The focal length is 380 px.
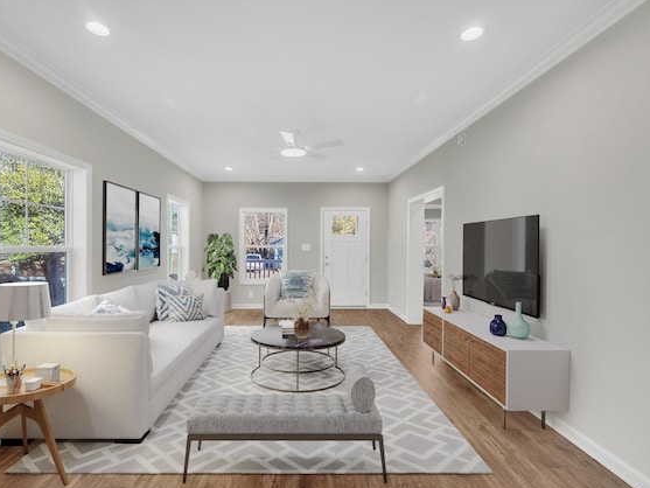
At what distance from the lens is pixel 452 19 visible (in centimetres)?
244

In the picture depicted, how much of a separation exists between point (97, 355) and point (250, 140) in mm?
3467

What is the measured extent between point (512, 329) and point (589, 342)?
0.52 metres

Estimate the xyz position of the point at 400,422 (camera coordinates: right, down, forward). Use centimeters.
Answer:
(57, 136, 293)

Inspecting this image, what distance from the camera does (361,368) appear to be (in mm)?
2365

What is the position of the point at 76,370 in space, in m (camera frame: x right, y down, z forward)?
(-1.62, 0.82, 2.39)

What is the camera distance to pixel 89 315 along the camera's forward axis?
8.38 feet

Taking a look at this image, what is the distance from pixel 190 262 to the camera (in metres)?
6.99

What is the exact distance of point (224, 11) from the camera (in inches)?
90.6

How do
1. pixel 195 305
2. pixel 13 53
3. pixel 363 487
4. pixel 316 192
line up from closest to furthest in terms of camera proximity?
pixel 363 487 < pixel 13 53 < pixel 195 305 < pixel 316 192

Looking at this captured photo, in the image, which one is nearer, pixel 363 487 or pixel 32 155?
pixel 363 487

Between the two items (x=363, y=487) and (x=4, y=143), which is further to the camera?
(x=4, y=143)

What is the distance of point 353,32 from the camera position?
8.39ft

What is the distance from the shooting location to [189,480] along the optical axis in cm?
214

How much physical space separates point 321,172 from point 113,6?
523cm

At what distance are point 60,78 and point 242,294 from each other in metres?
5.47

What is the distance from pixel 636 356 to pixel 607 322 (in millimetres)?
257

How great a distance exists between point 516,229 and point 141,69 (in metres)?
3.37

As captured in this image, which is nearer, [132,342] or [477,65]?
[132,342]

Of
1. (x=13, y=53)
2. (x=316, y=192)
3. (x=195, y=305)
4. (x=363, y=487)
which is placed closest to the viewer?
(x=363, y=487)

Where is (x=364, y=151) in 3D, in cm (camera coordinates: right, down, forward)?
(59, -139, 575)

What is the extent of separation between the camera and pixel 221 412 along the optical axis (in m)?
2.14

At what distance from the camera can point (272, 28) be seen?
8.21 feet
